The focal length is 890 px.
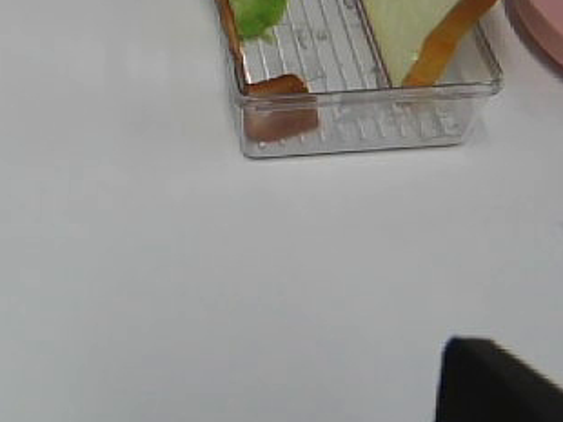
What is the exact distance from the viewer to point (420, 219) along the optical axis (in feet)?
1.51

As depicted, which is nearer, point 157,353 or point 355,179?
point 157,353

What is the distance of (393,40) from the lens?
1.673ft

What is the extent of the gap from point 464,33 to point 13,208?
0.819 ft

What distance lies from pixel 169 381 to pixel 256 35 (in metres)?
0.23

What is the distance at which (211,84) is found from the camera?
0.51 metres

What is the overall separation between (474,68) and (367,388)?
0.18m

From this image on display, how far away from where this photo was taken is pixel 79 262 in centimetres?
42.2

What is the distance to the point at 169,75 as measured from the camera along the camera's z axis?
0.51 metres

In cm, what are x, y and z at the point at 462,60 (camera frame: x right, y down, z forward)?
(9.6, -8.0, 49.3)

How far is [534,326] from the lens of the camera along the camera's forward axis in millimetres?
429

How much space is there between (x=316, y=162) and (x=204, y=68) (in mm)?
92

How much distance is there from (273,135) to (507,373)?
359 millimetres

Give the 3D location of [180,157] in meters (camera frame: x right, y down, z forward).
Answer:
(-0.053, -0.028, 0.469)

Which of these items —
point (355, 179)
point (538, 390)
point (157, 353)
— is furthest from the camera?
point (355, 179)

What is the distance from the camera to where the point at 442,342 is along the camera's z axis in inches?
16.45

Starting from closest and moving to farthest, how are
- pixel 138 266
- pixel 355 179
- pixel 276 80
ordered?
pixel 138 266, pixel 355 179, pixel 276 80

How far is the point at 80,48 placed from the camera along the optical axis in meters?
0.51

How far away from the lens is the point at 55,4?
0.54m

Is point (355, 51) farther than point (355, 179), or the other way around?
point (355, 51)

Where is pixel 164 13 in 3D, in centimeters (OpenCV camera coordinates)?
(-7.1, -12.1, 53.9)

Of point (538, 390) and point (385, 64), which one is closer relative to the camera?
point (538, 390)

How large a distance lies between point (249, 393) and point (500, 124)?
21.6cm
